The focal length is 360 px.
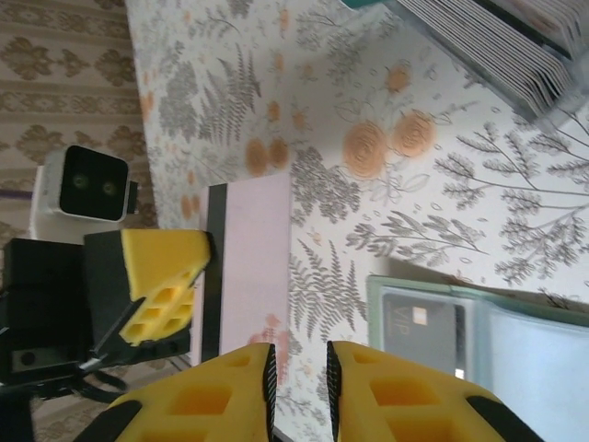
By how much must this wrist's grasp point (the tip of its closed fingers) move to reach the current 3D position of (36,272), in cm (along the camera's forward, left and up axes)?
(8.2, 13.0, 1.0)

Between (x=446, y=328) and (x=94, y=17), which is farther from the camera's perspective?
(x=94, y=17)

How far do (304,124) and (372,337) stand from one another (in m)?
0.182

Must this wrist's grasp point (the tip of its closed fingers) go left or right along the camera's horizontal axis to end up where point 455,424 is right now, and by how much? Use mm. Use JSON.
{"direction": "right", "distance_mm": 24}

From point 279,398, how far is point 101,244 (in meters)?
0.322

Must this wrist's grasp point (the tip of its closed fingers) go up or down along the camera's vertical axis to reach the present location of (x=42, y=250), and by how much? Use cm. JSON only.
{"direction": "up", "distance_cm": 2.1}

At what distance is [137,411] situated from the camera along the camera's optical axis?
61 millimetres

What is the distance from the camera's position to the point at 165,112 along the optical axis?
55.8cm

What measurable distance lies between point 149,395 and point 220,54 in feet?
1.327

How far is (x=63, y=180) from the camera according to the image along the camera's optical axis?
7.93 inches

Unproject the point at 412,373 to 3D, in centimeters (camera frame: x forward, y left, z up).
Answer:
(7.1, -2.3, -3.0)

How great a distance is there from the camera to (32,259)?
0.176 m

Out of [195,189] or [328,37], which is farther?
[195,189]

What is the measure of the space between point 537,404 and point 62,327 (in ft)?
0.805

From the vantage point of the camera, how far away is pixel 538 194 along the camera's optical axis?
0.181 m

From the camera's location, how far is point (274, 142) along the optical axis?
1.139 feet

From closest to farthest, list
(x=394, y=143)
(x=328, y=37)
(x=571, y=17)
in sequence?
(x=571, y=17) → (x=394, y=143) → (x=328, y=37)

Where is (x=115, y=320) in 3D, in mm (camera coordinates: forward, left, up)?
(158, 81, -44)

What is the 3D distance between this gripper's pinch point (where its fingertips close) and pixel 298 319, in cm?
27.6

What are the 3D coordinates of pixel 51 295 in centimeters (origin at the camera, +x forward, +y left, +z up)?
(17.7, 12.2, -3.7)

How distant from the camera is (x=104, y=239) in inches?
6.73

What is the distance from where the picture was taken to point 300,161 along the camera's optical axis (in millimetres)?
322

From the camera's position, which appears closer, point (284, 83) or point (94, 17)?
point (284, 83)

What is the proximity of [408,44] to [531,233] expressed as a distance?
134 mm

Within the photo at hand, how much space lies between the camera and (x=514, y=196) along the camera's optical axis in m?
0.190

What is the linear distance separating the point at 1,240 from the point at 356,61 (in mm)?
625

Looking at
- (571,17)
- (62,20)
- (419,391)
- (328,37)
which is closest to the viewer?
(419,391)
